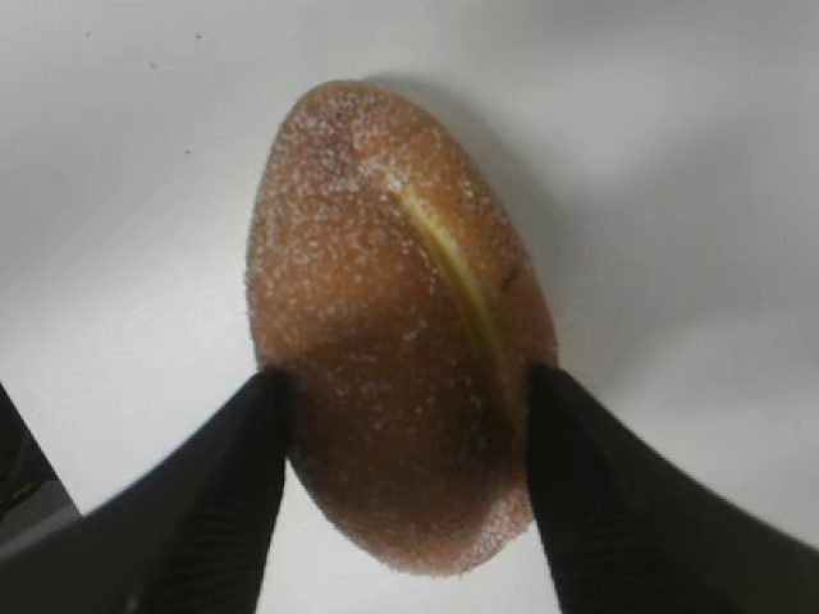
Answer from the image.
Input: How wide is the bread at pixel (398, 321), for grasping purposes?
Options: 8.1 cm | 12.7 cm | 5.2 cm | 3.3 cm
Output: 5.2 cm
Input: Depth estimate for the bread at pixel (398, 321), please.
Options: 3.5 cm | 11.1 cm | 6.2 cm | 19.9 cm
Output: 11.1 cm
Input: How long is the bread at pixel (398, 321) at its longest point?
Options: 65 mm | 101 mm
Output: 101 mm
